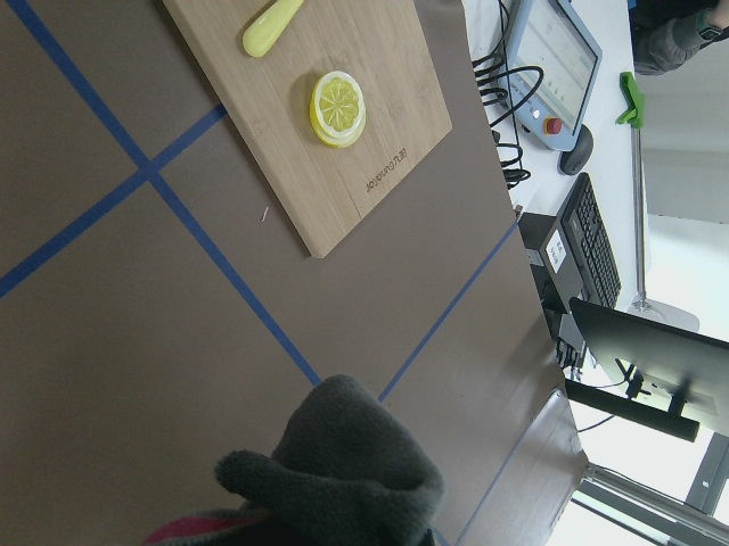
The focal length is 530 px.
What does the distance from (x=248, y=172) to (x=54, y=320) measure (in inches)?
7.57

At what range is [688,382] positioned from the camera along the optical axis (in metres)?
0.925

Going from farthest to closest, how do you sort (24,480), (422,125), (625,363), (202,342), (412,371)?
(625,363) > (412,371) > (422,125) > (202,342) > (24,480)

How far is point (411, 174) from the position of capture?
61.4 cm

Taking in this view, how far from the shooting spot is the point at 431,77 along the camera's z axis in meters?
0.582

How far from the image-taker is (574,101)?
1.004 meters

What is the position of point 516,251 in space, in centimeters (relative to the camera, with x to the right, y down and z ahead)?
(23.5, -3.7, 82.2)

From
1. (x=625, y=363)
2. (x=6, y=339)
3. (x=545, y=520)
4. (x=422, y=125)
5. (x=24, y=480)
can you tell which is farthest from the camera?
(x=545, y=520)

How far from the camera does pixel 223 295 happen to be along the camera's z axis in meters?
0.472

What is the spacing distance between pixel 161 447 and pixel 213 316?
0.396 feet

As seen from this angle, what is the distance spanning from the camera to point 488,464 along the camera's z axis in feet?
2.980

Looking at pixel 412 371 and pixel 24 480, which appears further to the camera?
pixel 412 371

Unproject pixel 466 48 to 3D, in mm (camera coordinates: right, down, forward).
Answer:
(121, -272, 631)

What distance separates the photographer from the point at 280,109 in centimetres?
45.5

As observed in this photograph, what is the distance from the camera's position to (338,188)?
52.0 cm

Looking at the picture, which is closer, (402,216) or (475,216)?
(402,216)

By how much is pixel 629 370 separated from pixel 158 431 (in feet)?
2.960

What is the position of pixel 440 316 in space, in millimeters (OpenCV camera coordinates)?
(101, 55, 715)

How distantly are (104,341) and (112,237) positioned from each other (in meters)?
0.081

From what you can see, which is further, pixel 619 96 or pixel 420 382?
pixel 619 96

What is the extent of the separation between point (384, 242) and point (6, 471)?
0.402 m

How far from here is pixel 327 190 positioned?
0.511 metres

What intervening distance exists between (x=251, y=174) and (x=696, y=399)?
0.919 metres
